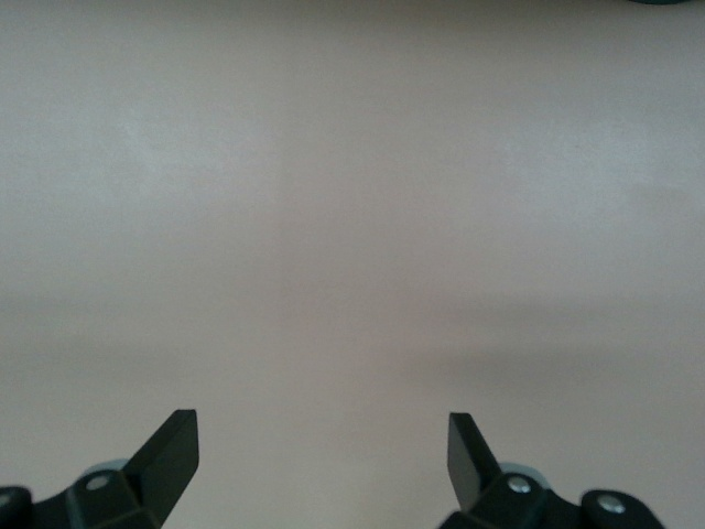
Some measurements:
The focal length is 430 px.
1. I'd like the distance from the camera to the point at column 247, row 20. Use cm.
52.4
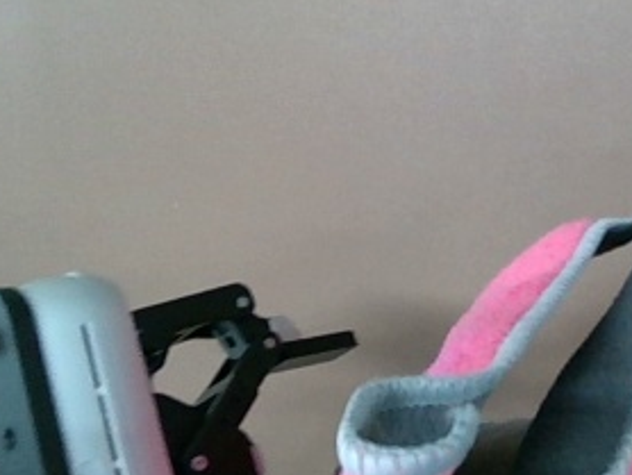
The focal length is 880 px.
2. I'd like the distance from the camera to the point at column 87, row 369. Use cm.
23.0
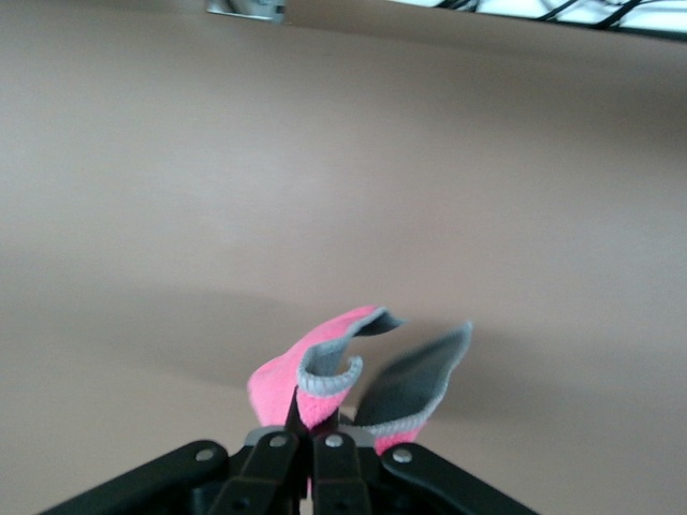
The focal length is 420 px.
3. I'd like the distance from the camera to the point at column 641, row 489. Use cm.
45.6
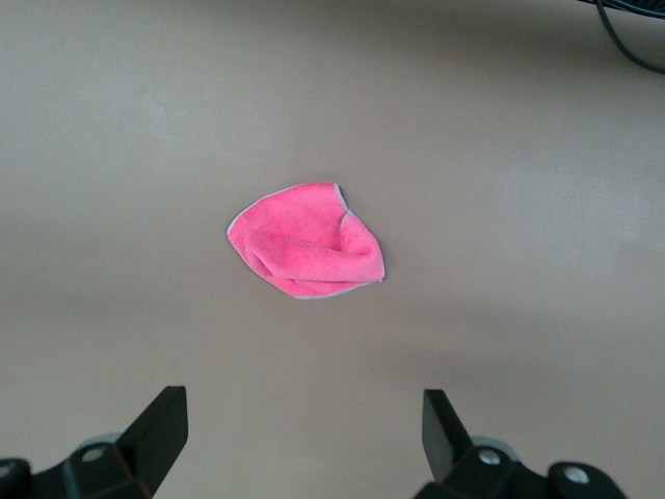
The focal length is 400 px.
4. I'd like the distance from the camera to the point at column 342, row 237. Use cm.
55.2
